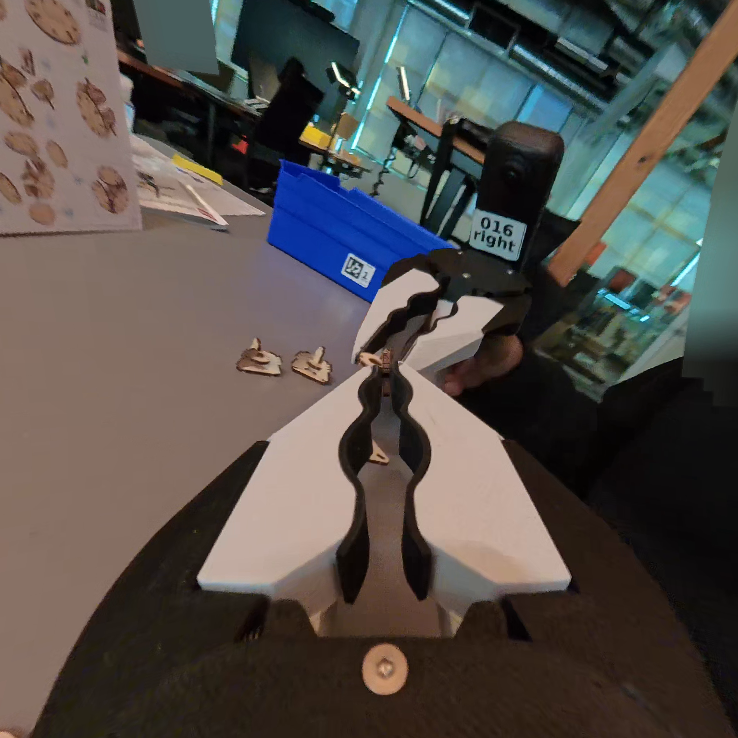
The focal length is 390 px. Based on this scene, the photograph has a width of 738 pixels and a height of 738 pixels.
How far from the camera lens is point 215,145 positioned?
2.237 meters

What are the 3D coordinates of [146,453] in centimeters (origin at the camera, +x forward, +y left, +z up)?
(19.2, 10.8, -4.3)

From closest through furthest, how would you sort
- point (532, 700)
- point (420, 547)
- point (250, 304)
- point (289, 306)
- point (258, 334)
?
1. point (532, 700)
2. point (420, 547)
3. point (258, 334)
4. point (250, 304)
5. point (289, 306)

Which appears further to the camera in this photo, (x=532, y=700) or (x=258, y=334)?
(x=258, y=334)

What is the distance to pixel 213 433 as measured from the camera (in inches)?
8.73

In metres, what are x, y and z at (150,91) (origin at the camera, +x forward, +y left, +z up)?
(2.231, 1.120, 1.409)

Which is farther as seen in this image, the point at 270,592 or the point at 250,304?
the point at 250,304

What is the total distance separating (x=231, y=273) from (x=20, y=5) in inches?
8.21

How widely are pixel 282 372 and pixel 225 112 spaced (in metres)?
2.805

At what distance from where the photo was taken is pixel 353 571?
0.069 m

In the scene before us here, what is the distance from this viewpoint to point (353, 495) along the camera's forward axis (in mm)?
78

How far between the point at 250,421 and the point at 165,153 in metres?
0.671

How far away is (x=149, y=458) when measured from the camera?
19.0 cm

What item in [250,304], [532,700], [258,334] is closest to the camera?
[532,700]

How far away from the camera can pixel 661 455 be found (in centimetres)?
27.7

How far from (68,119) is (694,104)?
3.057 meters

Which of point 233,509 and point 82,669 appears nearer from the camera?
point 82,669

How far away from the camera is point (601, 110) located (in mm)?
4921

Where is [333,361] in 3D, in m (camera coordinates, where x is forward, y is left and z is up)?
(0.361, 0.031, 0.004)

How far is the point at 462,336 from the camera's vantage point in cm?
20.9

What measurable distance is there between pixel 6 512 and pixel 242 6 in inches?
269.65

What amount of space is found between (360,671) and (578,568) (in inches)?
1.59

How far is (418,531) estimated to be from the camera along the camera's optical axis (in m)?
0.070
